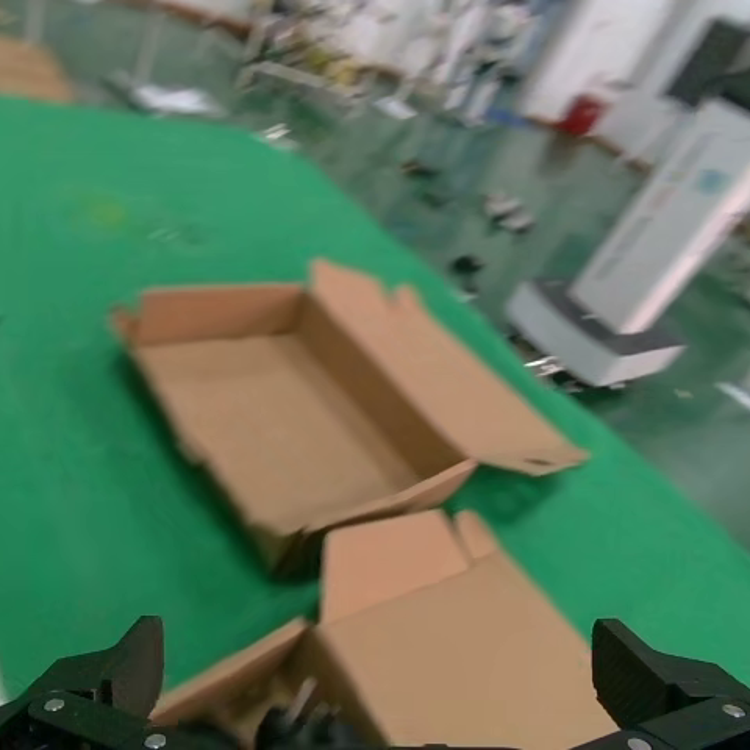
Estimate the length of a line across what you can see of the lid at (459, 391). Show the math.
Real size ≈ 31.7 cm
Opposite edges: (319, 261), (546, 473)
Size in the image = √((546 - 319)² + (473 - 261)²) = 311 px
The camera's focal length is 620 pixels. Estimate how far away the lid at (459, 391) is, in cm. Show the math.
Distance = focal length × real size / size in the image = 620 × 31.7 / 311 = 63.2 cm
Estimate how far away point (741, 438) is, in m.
2.807
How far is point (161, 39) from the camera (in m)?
4.430
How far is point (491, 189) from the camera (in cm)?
456.4
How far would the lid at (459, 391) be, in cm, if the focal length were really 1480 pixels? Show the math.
Distance = focal length × real size / size in the image = 1480 × 31.7 / 311 = 150.9 cm
